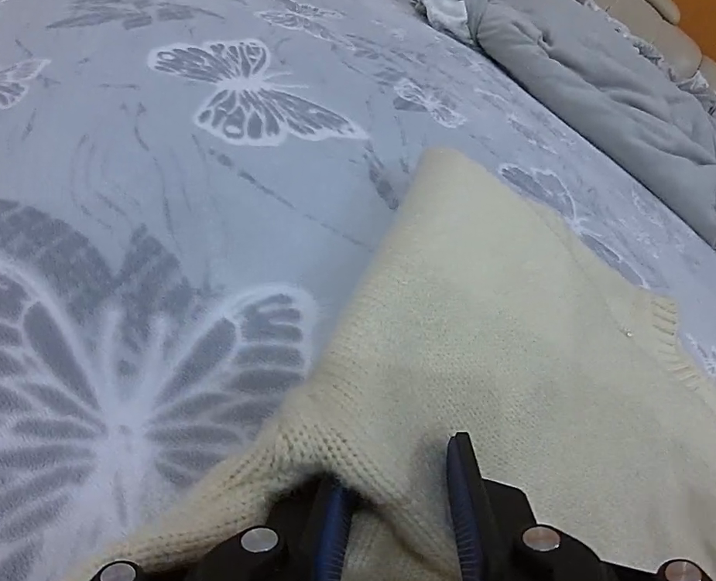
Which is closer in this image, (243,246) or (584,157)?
(243,246)

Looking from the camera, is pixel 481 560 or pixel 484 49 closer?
pixel 481 560

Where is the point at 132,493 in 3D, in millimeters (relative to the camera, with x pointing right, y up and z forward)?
(-52, -45, 93)

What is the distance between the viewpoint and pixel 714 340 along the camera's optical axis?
359 millimetres

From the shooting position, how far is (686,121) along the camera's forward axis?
0.92 meters

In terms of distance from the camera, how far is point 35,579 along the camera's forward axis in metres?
0.07

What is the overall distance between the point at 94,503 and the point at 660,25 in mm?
1762

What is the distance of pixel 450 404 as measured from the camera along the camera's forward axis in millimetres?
141

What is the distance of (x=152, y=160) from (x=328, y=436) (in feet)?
0.43

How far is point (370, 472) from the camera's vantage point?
10.8 centimetres

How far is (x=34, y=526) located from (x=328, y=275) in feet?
0.41

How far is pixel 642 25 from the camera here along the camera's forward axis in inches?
45.30

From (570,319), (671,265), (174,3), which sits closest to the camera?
(570,319)

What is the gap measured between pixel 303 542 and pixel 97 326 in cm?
8.2

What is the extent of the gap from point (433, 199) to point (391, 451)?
4.42 inches

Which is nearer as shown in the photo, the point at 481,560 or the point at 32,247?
the point at 481,560

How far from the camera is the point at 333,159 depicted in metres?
0.23

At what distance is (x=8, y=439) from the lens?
86 mm

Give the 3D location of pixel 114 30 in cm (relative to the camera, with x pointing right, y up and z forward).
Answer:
(-15.4, 16.4, 23.8)

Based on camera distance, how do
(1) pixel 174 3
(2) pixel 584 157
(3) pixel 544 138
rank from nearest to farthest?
1. (1) pixel 174 3
2. (3) pixel 544 138
3. (2) pixel 584 157

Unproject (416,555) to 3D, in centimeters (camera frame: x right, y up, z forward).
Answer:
(1.4, -6.7, 10.7)

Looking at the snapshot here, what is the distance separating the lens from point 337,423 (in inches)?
4.52

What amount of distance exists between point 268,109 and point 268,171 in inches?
2.42
